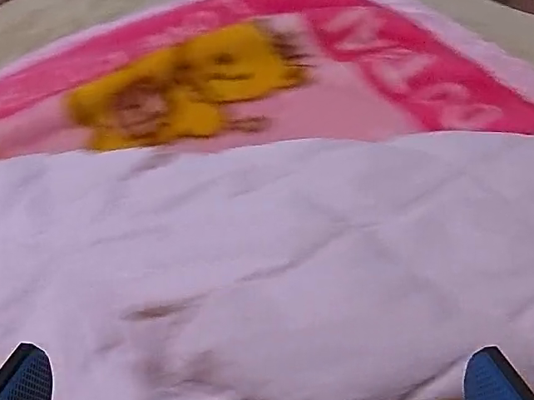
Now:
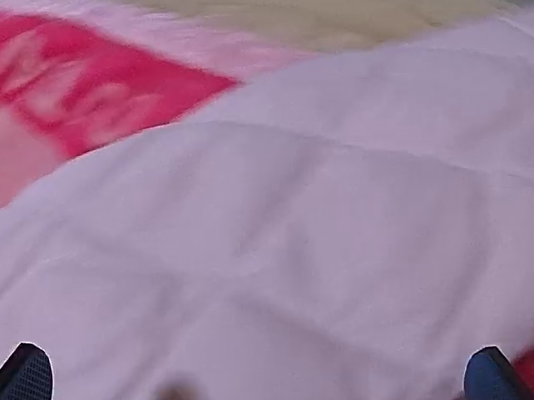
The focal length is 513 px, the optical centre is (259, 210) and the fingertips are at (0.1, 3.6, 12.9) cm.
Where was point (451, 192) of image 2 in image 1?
out of view
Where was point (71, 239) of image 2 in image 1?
[477, 188]
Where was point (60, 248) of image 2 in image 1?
[467, 190]
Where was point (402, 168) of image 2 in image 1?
out of view
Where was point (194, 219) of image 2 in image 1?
out of view
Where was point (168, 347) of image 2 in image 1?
out of view
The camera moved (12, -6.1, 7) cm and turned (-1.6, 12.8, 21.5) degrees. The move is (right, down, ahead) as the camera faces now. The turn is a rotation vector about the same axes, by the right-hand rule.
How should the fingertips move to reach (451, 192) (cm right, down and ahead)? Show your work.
Match in image 1: out of view, so can't triangulate
Depth by eye ≈ 17.3 cm
Right of the camera ≈ 6.8 cm
Down from the camera ≈ -0.6 cm
Offset = (right, down, depth) - fingertips = (6.8, -0.6, 17.3) - (0.1, 3.6, 12.9) = (6.7, -4.2, 4.4) cm
Between the fingers? no
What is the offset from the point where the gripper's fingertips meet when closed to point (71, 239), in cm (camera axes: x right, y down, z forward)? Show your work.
Match in image 1: (477, 188)
Lens distortion: too large to triangulate
Depth by eye ≈ 19.2 cm
Right of the camera ≈ -7.4 cm
Down from the camera ≈ 1.2 cm
Offset = (right, down, depth) - fingertips = (-7.4, 1.2, 19.2) - (0.1, 3.6, 12.9) = (-7.5, -2.4, 6.3) cm
Between the fingers? no
